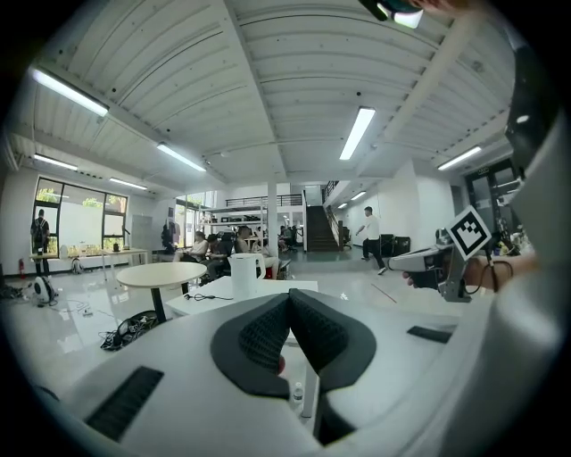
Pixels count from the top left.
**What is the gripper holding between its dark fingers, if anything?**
Nothing that can be seen

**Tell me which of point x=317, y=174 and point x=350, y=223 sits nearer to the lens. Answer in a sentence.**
In the comparison between point x=317, y=174 and point x=350, y=223, the closer to the camera is point x=317, y=174.

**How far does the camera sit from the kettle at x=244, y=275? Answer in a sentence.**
The picture puts the kettle at x=244, y=275 at a depth of 0.56 m.

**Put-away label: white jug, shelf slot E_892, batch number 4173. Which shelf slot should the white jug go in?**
The white jug should go in shelf slot E_892.

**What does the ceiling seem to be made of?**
Corrugated metal sheets

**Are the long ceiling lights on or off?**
On

